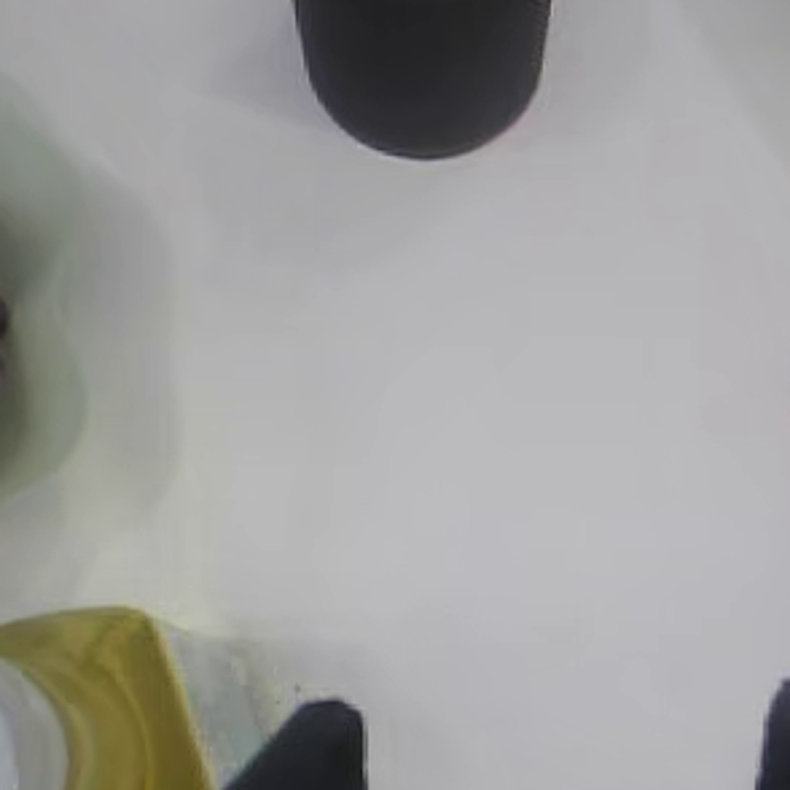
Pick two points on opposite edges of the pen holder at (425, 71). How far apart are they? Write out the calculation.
Real span ~ 7.2 cm
Edges: (294, 1), (549, 1)
Span in the image = 549 - 294 = 255 px
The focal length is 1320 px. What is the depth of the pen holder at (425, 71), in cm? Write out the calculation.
Distance = focal length * real span / span in the image = 1320 * 7.2 / 255 = 37.3 cm
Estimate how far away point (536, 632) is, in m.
0.408
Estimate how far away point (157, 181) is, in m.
0.430
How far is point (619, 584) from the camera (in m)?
0.413
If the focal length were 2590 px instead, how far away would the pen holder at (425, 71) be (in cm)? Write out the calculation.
Distance = focal length * real span / span in the image = 2590 * 7.2 / 255 = 73.1 cm
